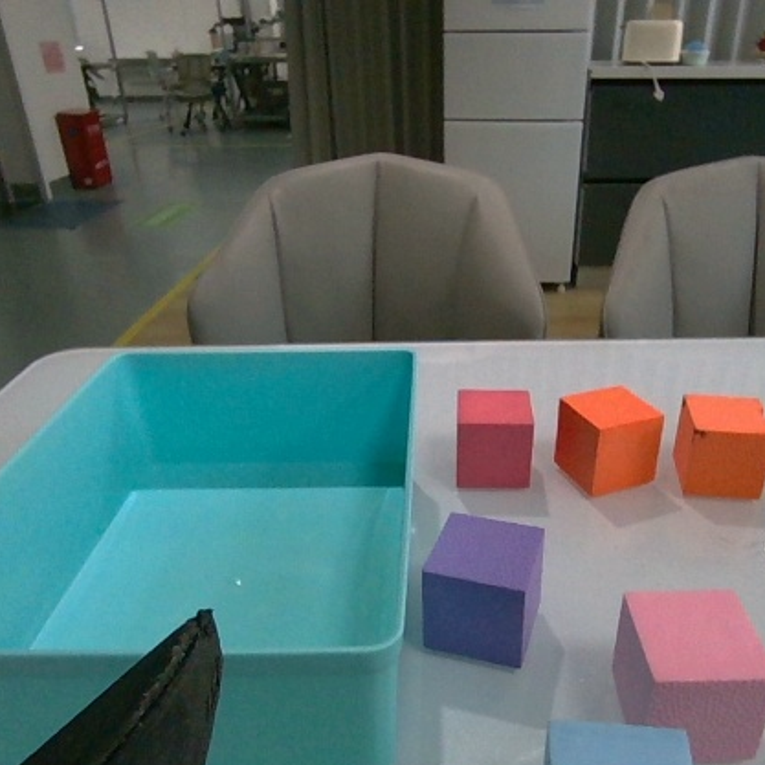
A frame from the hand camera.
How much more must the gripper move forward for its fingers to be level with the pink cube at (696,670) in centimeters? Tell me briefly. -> Estimated 16.5cm.
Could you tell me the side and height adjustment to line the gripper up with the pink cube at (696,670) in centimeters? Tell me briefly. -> 11.4cm right and 18.9cm down should do it.
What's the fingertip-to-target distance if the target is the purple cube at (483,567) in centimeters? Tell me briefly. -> approx 30.6cm
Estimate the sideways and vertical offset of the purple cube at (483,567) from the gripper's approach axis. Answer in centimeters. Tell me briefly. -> Move 2.0cm right and 18.8cm down.
